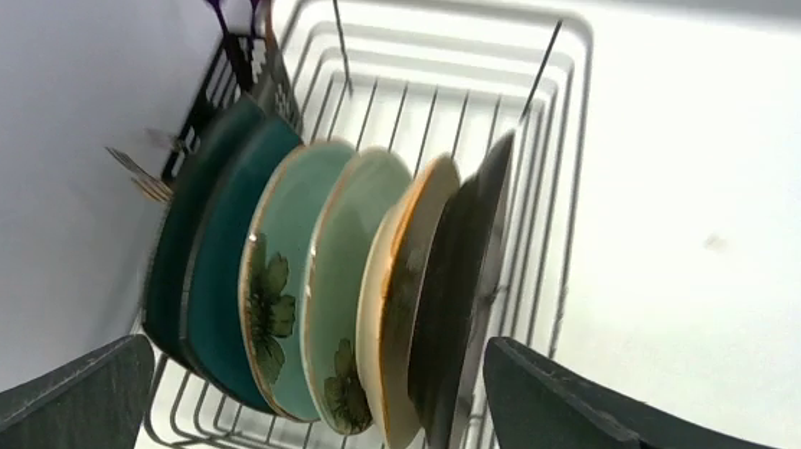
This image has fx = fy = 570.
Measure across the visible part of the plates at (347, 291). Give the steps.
Actual span ~ 17.3 cm
Edges: (325, 422), (373, 146)
Span in pixels = sqrt((373 - 325)**2 + (422 - 146)**2) = 280 px
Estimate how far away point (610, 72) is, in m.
0.56
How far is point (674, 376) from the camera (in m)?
0.45
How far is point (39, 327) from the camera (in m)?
0.44
